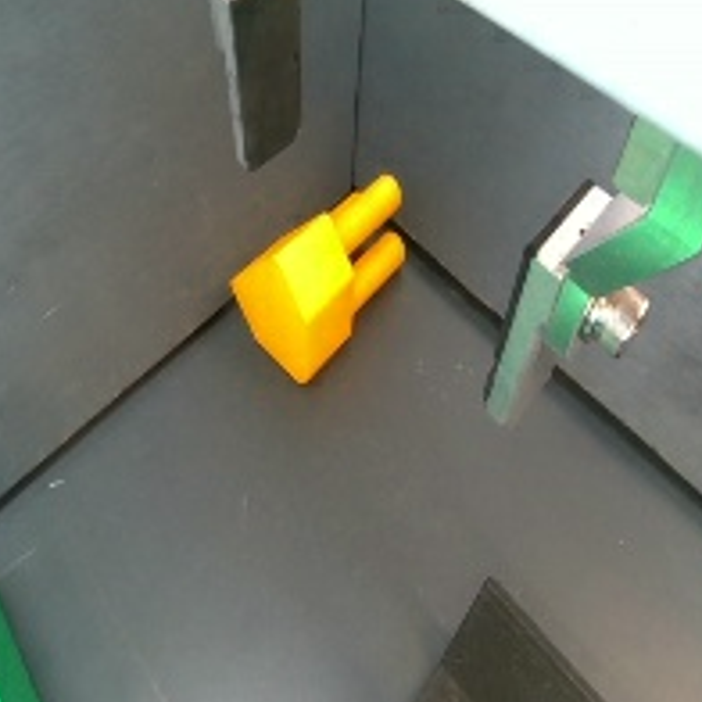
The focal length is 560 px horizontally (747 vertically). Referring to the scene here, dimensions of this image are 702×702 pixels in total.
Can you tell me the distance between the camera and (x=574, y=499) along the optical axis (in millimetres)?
309

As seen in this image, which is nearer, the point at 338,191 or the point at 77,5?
the point at 77,5

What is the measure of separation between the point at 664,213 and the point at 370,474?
0.237 meters

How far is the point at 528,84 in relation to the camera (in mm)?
349

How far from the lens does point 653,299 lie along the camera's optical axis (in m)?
0.313

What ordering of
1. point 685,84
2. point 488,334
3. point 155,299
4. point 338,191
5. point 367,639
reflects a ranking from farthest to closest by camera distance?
point 338,191, point 488,334, point 155,299, point 367,639, point 685,84

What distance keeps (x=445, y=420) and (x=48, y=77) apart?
0.265 m

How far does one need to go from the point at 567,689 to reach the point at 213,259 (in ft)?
0.860

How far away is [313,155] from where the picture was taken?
39.0cm

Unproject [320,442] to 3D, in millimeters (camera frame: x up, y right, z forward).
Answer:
(-40, -18, 324)

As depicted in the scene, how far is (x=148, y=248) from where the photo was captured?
33.4cm

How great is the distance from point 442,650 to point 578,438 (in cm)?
12.5

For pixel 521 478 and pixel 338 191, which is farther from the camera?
pixel 338 191

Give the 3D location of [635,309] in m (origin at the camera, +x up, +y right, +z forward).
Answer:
(0.006, 0.054, 0.108)

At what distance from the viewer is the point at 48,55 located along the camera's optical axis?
0.992 feet

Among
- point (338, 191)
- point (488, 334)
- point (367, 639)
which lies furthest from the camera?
point (338, 191)

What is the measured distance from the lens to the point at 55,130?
0.305 m

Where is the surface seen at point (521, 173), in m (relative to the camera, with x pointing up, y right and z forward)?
(0.082, 0.105, 0.350)

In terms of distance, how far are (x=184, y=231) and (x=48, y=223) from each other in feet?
0.247

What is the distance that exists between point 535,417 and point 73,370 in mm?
268

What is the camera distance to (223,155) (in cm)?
35.6

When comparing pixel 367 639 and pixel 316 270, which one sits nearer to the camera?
pixel 367 639

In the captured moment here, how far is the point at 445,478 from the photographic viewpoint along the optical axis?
314 millimetres
